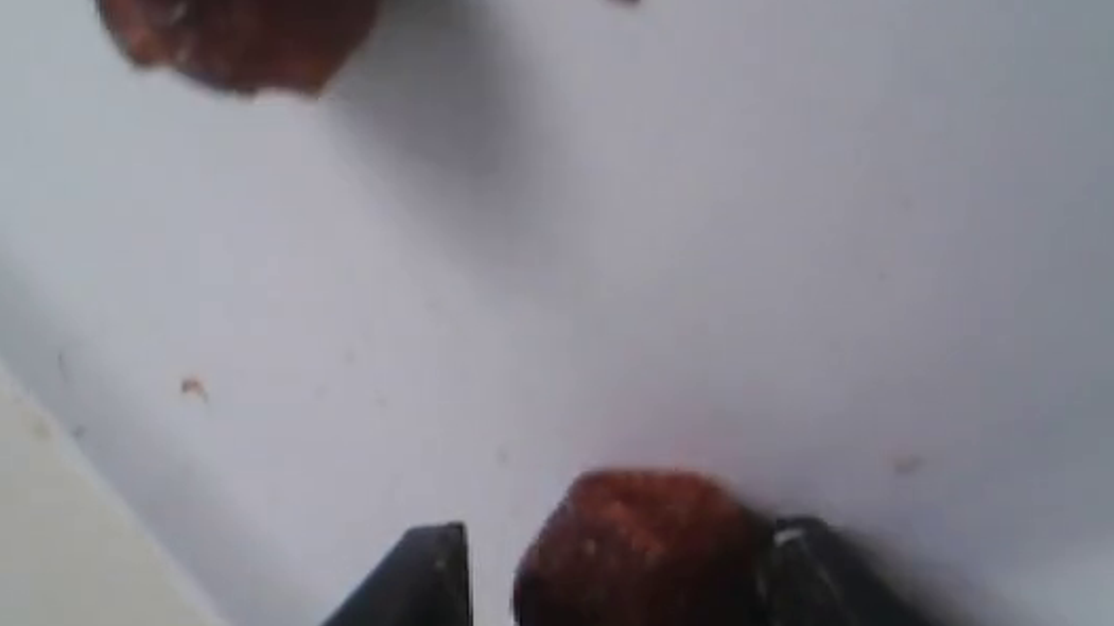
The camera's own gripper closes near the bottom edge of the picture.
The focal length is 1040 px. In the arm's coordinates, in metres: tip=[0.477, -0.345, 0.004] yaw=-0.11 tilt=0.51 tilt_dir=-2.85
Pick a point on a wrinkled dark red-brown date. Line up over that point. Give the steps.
Wrinkled dark red-brown date: pixel (639, 593)
Where the gripper would land: (617, 600)
Offset right in the picture ≈ 0.003 m
Offset up in the picture ≈ 0.001 m
Picture right, in the arm's axes = (cos(yaw), sin(yaw)) = (cos(-0.11), sin(-0.11)) = (0.994, -0.110)
Picture up, in the arm's axes = (-sin(yaw), cos(yaw)) = (0.110, 0.994)
Move = offset right × picture right + offset up × picture up = 0.003 × (0.994, -0.110) + 0.001 × (0.110, 0.994) = (0.003, 0.001) m
Target = tip + move = (0.477, -0.345) + (0.003, 0.001) = (0.480, -0.344) m
Length of the move = √(0.003² + 0.001²) = 0.003 m
Already lined up (within 0.02 m)? 0.003 < 0.02, so yes
